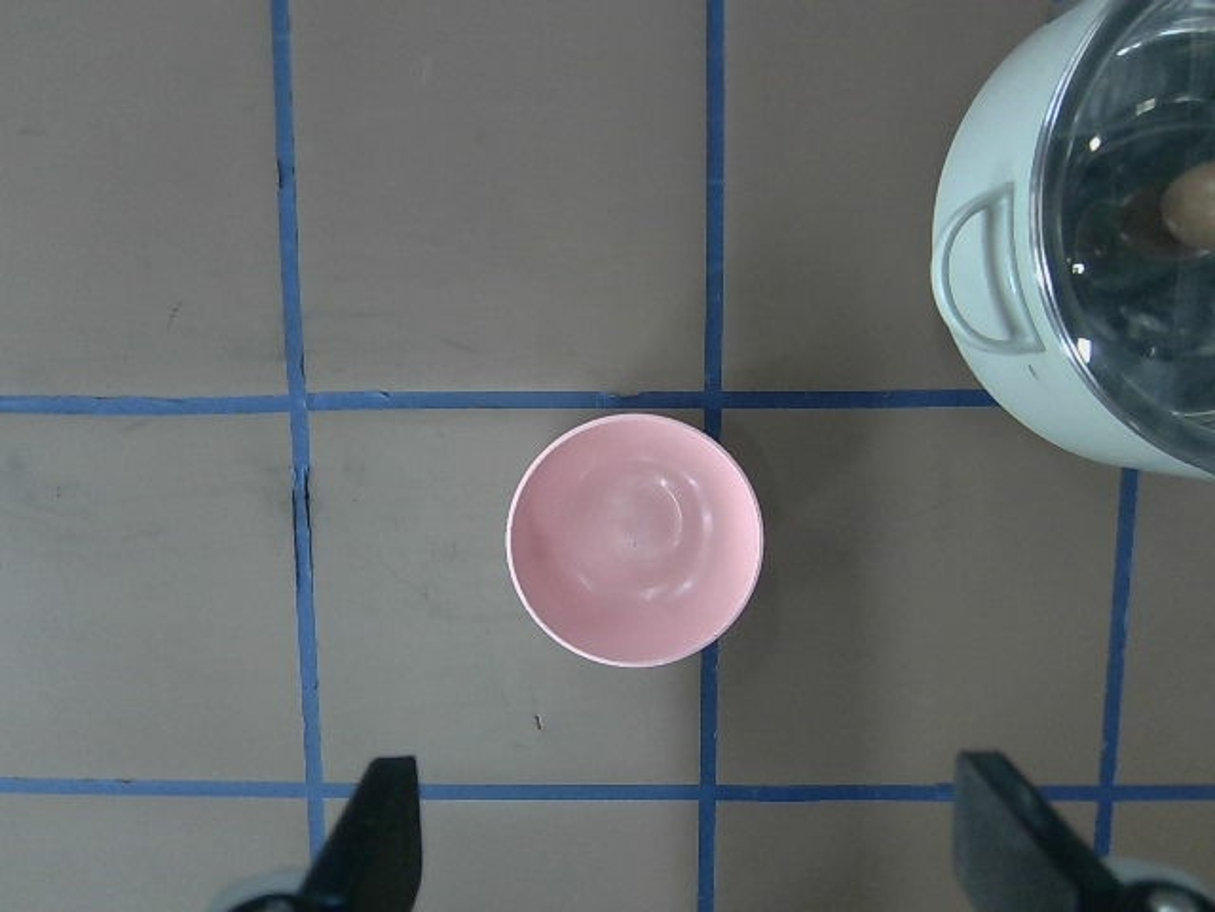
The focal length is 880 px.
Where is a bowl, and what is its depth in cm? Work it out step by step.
Location: (635, 527)
Endpoints: (507, 540), (762, 540)
Size in the image = 762 - 507 = 255 px
Real size ~ 13.4 cm
Distance = focal length * real size / size in the image = 880 * 13.4 / 255 = 46.2 cm
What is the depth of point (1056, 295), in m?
0.364
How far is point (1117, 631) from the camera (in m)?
0.516
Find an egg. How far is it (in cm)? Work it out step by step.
Location: (1187, 204)
Endpoints: (1187, 171), (1187, 244)
Size in the image = 244 - 171 = 73 px
Real size ~ 3.4 cm
Distance = focal length * real size / size in the image = 880 * 3.4 / 73 = 41.0 cm
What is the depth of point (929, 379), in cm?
50.0
